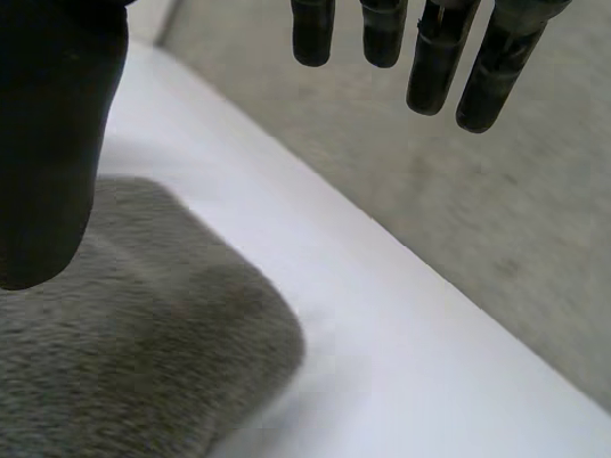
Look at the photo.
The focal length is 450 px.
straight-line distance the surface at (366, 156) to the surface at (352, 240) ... 0.179 meters
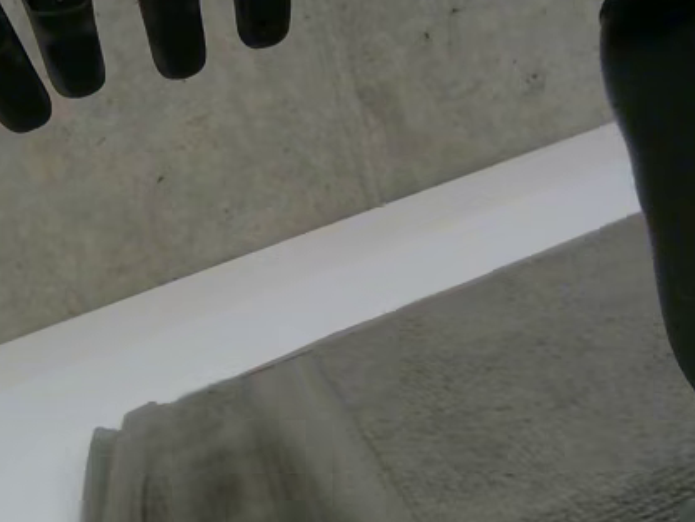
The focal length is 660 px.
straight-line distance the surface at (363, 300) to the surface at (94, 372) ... 0.203 meters
